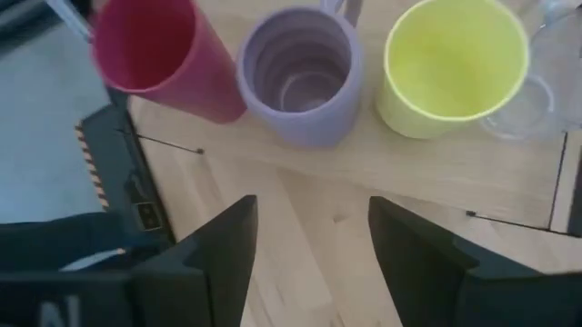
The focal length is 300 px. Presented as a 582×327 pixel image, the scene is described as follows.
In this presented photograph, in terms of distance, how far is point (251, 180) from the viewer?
0.454m

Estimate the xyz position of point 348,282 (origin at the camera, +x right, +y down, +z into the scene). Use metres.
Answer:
(0.082, 0.167, 0.413)

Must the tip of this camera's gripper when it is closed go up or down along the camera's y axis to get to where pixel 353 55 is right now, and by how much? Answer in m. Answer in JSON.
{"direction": "up", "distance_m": 0.087}

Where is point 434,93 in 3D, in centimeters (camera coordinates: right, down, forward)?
(12.3, -6.0, 25.2)

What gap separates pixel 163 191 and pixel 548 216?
48.5 centimetres

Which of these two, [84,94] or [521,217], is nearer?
[521,217]

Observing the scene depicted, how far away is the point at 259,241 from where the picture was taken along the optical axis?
439mm

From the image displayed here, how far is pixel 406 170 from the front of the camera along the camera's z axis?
27.2 centimetres

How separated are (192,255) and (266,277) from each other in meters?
0.397

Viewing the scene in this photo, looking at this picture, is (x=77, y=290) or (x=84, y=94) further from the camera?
(x=84, y=94)

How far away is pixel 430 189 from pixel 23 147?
199.2cm

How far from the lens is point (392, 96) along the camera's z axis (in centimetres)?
20.4

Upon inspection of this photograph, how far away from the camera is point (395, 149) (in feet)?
0.907

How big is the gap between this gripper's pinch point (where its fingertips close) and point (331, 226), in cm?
32.8

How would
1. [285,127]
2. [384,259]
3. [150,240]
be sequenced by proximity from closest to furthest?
[384,259] < [285,127] < [150,240]

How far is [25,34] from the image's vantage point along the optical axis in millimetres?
1629

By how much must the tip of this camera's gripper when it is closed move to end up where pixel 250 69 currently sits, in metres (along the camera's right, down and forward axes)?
(-0.039, -0.085, 0.101)

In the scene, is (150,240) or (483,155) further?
(150,240)

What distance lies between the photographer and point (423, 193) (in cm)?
26.7

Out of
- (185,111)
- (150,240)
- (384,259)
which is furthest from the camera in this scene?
(150,240)

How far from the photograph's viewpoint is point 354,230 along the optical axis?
420 millimetres

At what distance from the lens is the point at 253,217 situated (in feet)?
0.305

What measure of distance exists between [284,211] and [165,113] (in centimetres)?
21.4

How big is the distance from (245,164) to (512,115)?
1.103 feet

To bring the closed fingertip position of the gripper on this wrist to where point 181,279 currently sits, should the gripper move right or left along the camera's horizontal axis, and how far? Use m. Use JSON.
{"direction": "left", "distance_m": 0.030}

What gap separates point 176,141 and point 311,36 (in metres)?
0.181

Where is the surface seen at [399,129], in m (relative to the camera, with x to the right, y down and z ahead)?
(0.096, -0.029, 0.258)
